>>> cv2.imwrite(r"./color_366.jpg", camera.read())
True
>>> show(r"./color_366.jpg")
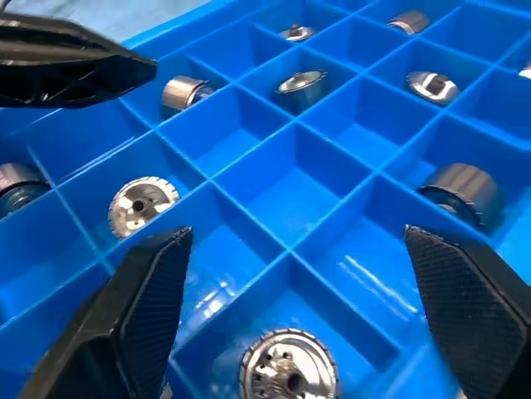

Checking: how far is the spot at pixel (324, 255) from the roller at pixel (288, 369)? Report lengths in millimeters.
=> 59 mm
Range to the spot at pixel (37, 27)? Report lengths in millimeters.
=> 105 mm
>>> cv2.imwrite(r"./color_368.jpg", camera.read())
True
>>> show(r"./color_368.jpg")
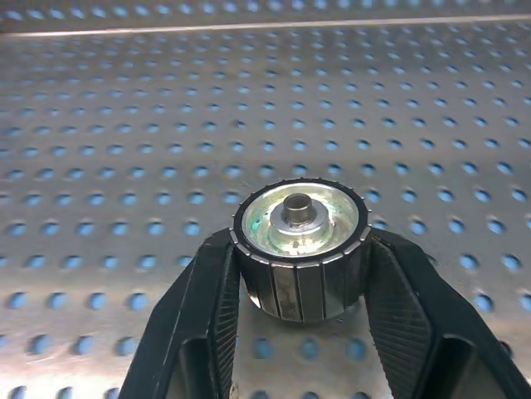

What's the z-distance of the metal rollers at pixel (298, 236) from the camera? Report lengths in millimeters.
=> 84 mm
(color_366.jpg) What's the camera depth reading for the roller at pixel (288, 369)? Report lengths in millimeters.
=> 123 mm
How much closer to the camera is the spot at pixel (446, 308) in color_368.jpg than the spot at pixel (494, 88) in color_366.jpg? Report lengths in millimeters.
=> 139 mm
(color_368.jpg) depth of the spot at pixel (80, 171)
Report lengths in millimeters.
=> 171 mm
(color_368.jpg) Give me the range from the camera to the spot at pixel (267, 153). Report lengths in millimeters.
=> 173 mm
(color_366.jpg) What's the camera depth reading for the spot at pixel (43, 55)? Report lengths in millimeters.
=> 106 mm
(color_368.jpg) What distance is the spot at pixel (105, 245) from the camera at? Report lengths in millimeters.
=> 142 mm
